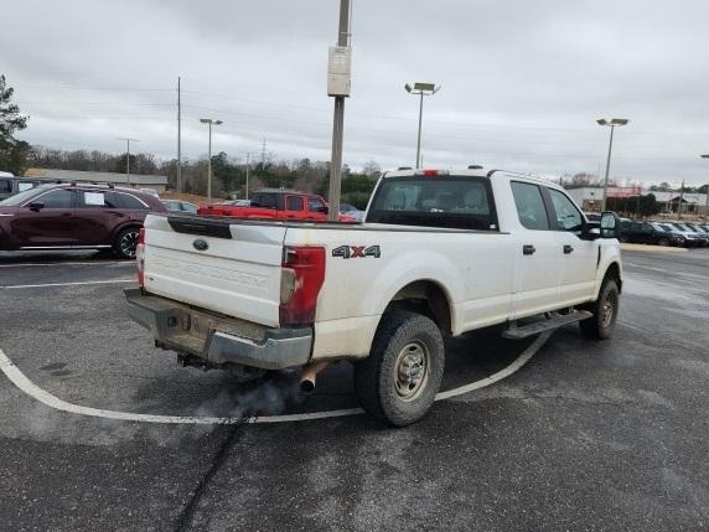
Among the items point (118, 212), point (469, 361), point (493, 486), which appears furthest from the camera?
point (118, 212)

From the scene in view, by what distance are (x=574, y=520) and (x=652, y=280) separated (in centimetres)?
1328

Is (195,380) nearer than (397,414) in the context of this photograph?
No

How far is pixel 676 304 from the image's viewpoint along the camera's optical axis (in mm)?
10482

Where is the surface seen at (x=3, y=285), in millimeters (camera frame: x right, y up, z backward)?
(-5461, -307, -8576)

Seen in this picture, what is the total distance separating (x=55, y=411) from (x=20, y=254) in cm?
1026

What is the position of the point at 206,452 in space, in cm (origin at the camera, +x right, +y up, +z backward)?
(-95, -119, -355)

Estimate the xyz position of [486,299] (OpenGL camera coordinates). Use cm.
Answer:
(112, -28, -468)

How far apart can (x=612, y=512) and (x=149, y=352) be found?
4.36m

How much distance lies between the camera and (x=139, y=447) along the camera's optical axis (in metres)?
3.57

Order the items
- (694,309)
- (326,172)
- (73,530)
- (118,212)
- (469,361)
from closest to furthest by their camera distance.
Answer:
1. (73,530)
2. (469,361)
3. (694,309)
4. (118,212)
5. (326,172)

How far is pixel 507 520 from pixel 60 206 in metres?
11.3

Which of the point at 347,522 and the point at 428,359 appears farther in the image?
the point at 428,359

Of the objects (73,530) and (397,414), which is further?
(397,414)

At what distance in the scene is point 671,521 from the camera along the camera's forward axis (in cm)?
300

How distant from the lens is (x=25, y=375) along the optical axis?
15.7 ft

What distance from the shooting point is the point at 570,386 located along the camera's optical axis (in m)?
5.17

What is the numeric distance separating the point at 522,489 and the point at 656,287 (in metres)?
11.6

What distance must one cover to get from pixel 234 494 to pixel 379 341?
1.33m

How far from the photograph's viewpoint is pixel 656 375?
565cm

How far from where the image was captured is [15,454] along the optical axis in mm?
3401

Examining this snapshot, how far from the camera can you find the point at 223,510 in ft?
9.61

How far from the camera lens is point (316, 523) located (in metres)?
2.84
